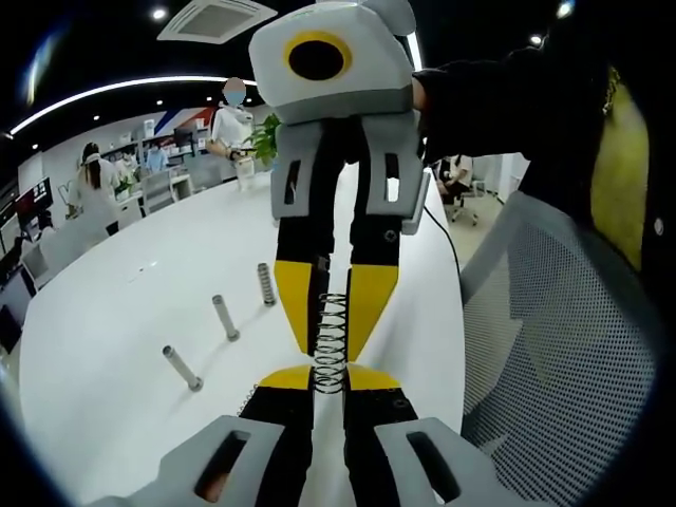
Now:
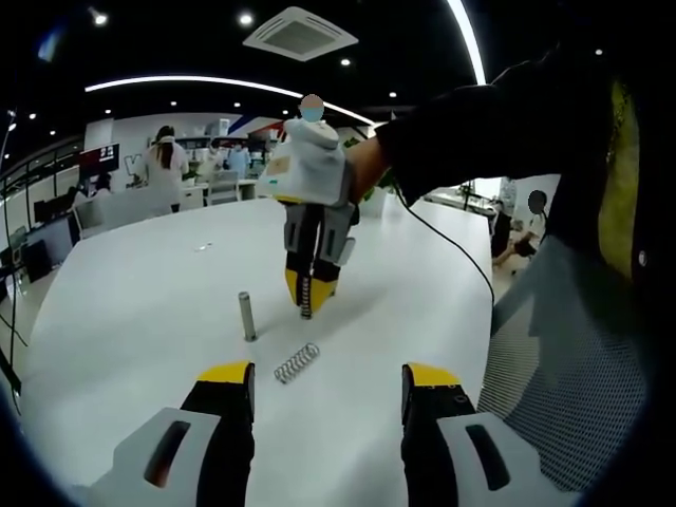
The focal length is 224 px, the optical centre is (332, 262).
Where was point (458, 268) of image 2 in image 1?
hidden
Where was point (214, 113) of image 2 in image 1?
[138, 116]
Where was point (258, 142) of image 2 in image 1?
[184, 135]
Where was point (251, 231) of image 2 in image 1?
[182, 240]
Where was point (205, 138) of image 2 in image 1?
[132, 145]
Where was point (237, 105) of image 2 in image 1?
[159, 102]
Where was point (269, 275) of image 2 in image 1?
[203, 294]
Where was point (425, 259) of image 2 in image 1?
hidden
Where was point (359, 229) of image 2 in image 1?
hidden
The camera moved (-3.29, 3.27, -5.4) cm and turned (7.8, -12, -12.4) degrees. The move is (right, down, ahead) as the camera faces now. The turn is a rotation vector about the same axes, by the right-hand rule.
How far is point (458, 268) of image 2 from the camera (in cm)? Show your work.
In image 1: hidden, so can't triangulate
Depth ≈ 46.3 cm
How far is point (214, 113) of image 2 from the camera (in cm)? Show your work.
In image 1: (138, 116)
Lens distortion: too large to triangulate
Depth ≈ 392.9 cm
